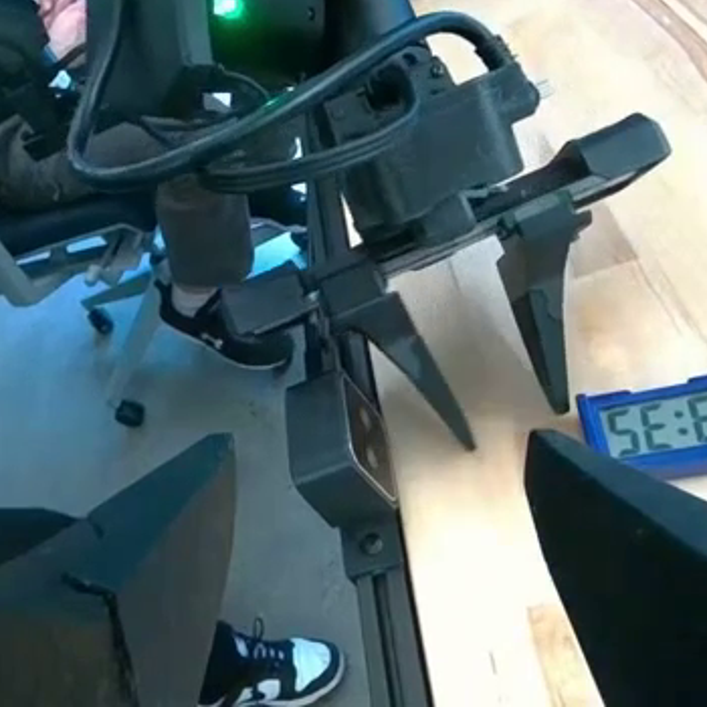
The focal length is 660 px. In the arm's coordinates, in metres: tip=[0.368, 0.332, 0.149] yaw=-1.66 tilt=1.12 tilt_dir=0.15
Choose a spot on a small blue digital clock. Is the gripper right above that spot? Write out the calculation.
Small blue digital clock: at (693, 427)
Spot straight below the gripper: (568, 671)
Gap right in the picture ≈ 0.062 m
Gap up in the picture ≈ 0.073 m
Picture right, in the arm's axes = (cos(yaw), sin(yaw)) = (cos(-1.66), sin(-1.66)) = (-0.089, -0.996)
Picture up, in the arm's axes = (-sin(yaw), cos(yaw)) = (0.996, -0.089)
Move = gap right * picture right + gap up * picture up = 0.062 * (-0.089, -0.996) + 0.073 * (0.996, -0.089) = (0.067, -0.068) m
Target = tip + move = (0.368, 0.332) + (0.067, -0.068) = (0.435, 0.264) m
Length of the move = sqrt(0.067^2 + (-0.068)^2) = 0.095 m
Lined up (within 0.02 m)? 0.095 >= 0.02, so no
